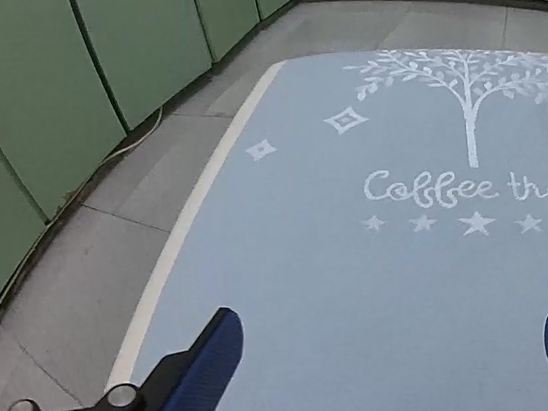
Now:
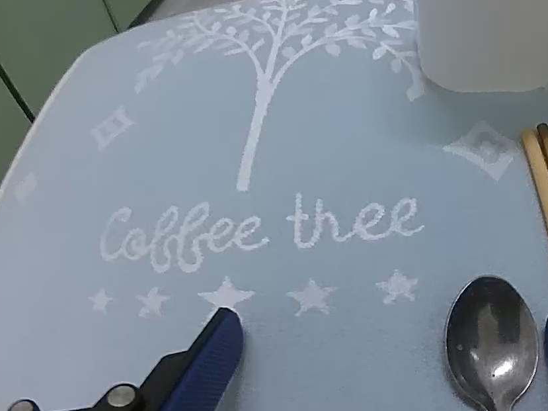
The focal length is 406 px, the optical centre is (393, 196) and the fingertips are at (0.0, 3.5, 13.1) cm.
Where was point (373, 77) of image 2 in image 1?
[537, 113]
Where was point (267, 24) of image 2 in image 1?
[455, 70]
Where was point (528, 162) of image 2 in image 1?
out of view
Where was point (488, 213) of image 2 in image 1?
out of view
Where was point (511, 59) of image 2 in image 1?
out of view
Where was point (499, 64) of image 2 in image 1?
out of view
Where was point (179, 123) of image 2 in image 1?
[410, 124]
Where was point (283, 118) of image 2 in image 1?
[487, 129]
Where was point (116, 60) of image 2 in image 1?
[324, 75]
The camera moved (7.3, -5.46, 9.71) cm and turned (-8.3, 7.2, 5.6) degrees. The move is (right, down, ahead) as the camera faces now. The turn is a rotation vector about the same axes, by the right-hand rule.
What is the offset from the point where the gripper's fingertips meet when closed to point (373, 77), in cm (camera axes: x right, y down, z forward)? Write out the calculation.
Match in image 1: (537, 113)
Lens distortion: too large to triangulate
Estimated depth ≈ 18.3 cm
Right of the camera = (x − centre x) × depth ÷ focal length = (373 − 393) × 18.3 ÷ 406 = -0.9 cm
Down from the camera = (y − centre y) × depth ÷ focal length = (77 − 196) × 18.3 ÷ 406 = -5.4 cm
From the fingertips = (right, down, depth) − fingertips = (-0.9, -5.4, 18.3) − (0.0, 3.5, 13.1) = (-0.9, -8.9, 5.2) cm
Would closing now pinch that exact spot? no
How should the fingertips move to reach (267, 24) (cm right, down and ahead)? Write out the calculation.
Match in image 1: (455, 70)
Lens distortion: too large to triangulate
Estimated depth ≈ 21.9 cm
Right of the camera ≈ -7.5 cm
Down from the camera ≈ -10.3 cm
From the fingertips = (right, down, depth) − fingertips = (-7.5, -10.3, 21.9) − (0.0, 3.5, 13.1) = (-7.5, -13.8, 8.8) cm
Would closing now pinch that exact spot? no
